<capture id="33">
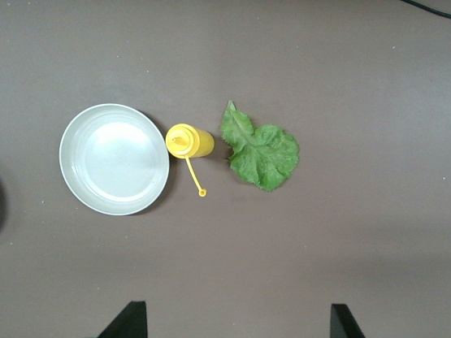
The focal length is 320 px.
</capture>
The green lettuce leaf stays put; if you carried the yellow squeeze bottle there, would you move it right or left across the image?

right

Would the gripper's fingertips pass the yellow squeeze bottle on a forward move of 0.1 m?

no

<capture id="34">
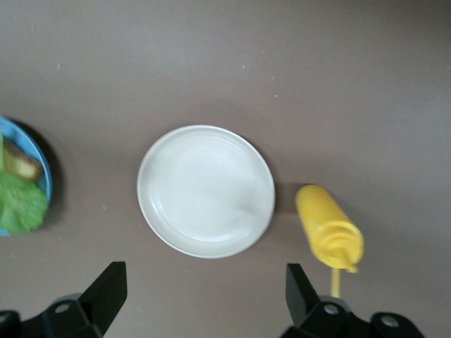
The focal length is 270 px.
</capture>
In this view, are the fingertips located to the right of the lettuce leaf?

yes

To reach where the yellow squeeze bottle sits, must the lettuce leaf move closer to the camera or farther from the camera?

closer

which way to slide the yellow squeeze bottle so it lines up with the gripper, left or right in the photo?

left

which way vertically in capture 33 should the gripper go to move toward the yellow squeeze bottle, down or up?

up

